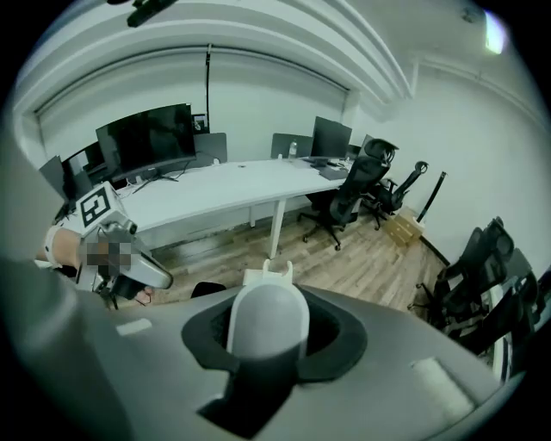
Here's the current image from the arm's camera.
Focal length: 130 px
- depth at the point at 356,222: 1.82 m.
- the point at 244,269 observed depth: 1.14 m.
- distance from the point at 333,193 to the point at 269,148: 0.84 m.
- camera depth of the point at 269,148: 1.34 m.
- Distance (the point at 244,269, the point at 383,284): 1.46 m.
- the point at 307,247 depth: 1.39 m.
